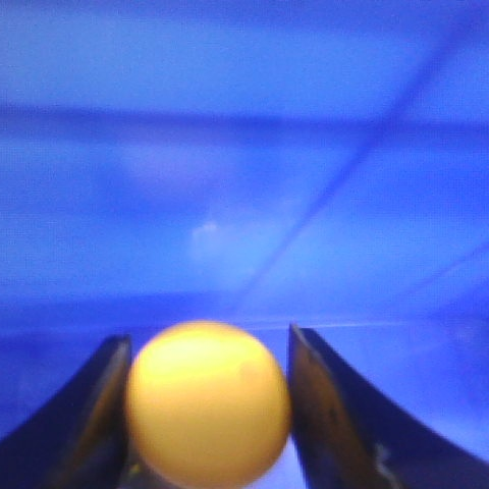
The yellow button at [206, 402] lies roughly 0.5 inches from the fingertips.
